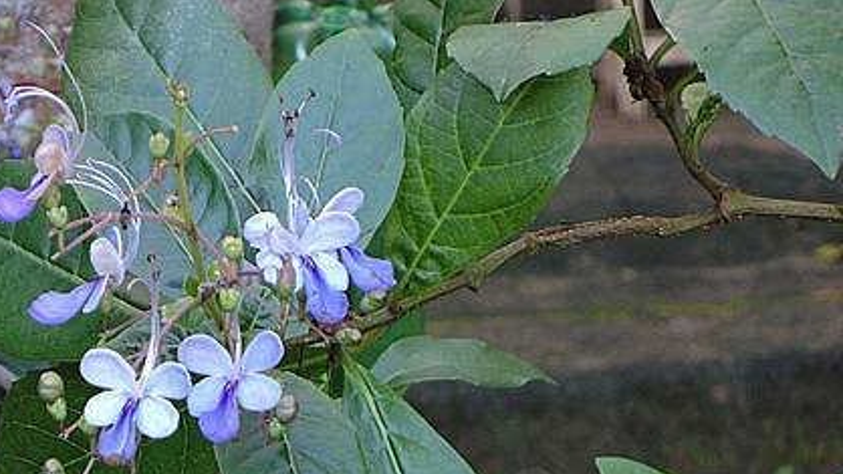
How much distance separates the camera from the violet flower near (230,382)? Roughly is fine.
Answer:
628 mm
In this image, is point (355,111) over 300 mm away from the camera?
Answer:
Yes
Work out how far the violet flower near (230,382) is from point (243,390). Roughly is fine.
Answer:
4 mm
